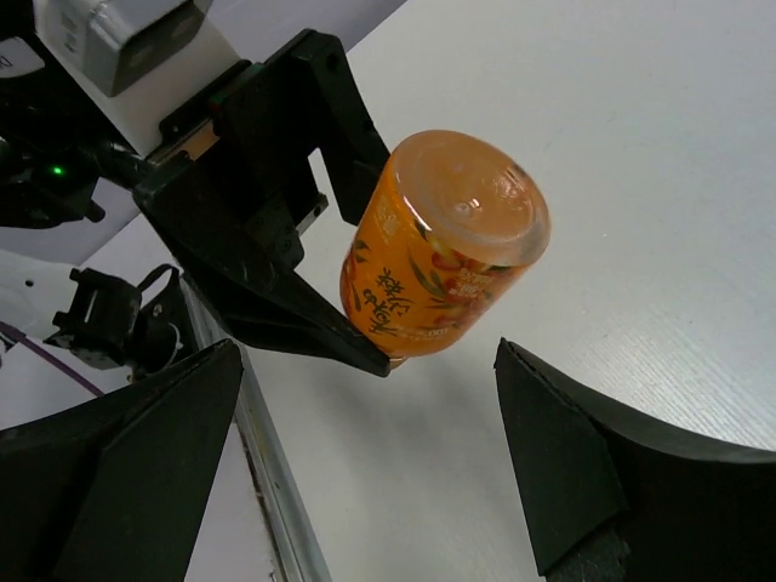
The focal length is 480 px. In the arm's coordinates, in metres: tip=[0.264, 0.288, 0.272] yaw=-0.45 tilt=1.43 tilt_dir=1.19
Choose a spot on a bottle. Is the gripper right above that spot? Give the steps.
Bottle: pixel (454, 224)
Where the gripper would land: (526, 478)
Gap right in the picture ≈ 0.031 m (measured in the arm's xy plane; from this camera angle, the point appears left of the landing spot)
Gap up in the picture ≈ 0.036 m
Picture right, in the arm's axes = (cos(yaw), sin(yaw)) = (cos(-0.45), sin(-0.45)) = (0.900, -0.435)
Picture up, in the arm's axes = (-sin(yaw), cos(yaw)) = (0.435, 0.900)
Move = gap right × picture right + gap up × picture up = 0.031 × (0.900, -0.435) + 0.036 × (0.435, 0.900) = (0.044, 0.019) m
New position = tip + move = (0.264, 0.288) + (0.044, 0.019) = (0.308, 0.307) m
Length of the move = √(0.044² + 0.019²) = 0.048 m
Lined up (within 0.02 m)? 0.048 ≥ 0.02, so no
